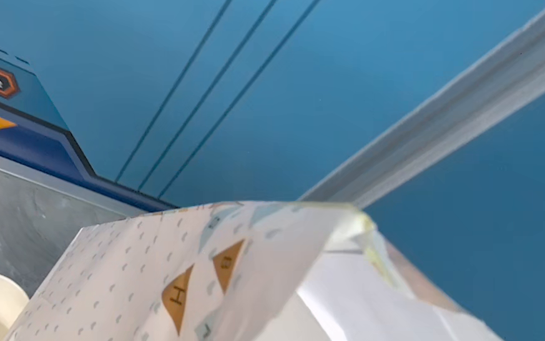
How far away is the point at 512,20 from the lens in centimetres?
47.9

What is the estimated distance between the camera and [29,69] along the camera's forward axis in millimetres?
446

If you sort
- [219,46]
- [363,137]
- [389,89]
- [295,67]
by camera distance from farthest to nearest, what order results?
[363,137]
[389,89]
[295,67]
[219,46]

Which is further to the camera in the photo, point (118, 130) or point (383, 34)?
point (118, 130)

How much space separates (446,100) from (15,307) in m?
0.487

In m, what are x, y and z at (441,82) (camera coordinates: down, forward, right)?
(-0.085, 0.527, 0.168)

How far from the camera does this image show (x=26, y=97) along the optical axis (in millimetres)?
474

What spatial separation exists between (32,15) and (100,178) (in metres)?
0.250

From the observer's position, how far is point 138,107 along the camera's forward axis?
505 mm

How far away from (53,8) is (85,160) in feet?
0.722

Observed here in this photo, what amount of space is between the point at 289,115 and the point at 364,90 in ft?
0.271

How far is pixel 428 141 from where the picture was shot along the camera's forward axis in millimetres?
549

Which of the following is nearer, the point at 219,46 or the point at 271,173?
the point at 219,46

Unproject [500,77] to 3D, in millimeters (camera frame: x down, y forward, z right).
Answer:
(-81, 500, 211)

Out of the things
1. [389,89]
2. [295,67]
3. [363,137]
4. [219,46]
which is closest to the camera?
[219,46]

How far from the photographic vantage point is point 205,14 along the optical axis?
43.0 cm

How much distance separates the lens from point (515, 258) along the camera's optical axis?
1.498 ft

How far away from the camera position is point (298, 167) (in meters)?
0.610

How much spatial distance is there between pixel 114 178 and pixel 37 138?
4.81 inches

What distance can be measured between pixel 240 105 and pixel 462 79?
0.755 feet

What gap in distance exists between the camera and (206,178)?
61.3 cm

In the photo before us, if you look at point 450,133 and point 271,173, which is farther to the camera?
point 271,173

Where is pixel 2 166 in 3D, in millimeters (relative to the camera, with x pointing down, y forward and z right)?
(-9, 512, -370)
